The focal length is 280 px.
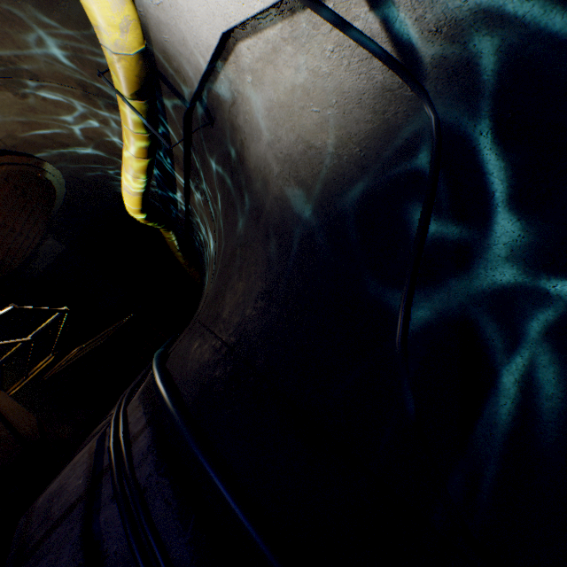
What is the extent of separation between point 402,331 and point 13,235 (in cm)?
799

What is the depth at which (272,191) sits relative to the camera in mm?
2348

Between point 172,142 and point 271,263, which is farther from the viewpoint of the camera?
point 172,142

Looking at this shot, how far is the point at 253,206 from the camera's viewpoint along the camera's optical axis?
2662 millimetres

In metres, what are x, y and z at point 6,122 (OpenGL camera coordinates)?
(-4.36, 2.53, -4.46)

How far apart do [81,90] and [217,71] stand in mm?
2996

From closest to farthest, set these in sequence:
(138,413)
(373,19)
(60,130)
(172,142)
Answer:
(373,19) < (138,413) < (172,142) < (60,130)

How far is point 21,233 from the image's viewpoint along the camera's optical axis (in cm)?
623

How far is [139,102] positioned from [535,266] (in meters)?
3.81

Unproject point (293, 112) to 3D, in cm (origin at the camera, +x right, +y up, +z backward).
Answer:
(7, 120, -200)

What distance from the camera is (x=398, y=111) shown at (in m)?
1.49

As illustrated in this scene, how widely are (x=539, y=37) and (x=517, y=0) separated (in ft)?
0.53

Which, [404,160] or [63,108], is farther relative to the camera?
[63,108]

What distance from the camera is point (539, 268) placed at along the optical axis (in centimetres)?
126

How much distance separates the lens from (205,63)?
7.71 feet

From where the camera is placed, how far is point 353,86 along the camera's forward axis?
161 cm

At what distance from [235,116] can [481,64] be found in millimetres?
1984

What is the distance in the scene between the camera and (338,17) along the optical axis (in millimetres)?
1249

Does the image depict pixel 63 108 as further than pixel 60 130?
No

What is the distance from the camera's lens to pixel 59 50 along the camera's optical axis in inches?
137

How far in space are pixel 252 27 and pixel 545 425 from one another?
9.21 ft

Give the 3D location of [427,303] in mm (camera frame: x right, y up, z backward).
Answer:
(785, -109, -1546)

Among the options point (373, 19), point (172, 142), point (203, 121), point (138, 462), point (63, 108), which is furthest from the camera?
point (63, 108)
